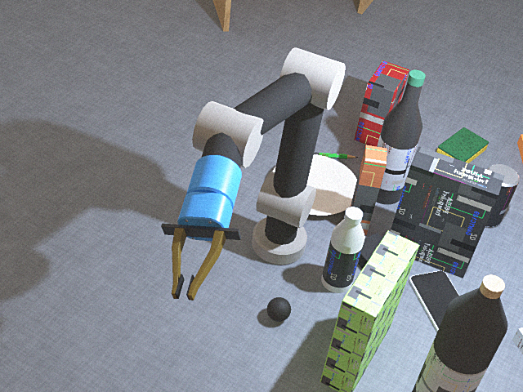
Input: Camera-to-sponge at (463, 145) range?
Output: The camera is 175 centimeters from the sponge at (463, 145).
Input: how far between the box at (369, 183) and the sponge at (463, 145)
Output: I get 40 centimeters.
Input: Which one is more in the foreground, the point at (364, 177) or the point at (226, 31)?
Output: It looks like the point at (364, 177) is nearer.
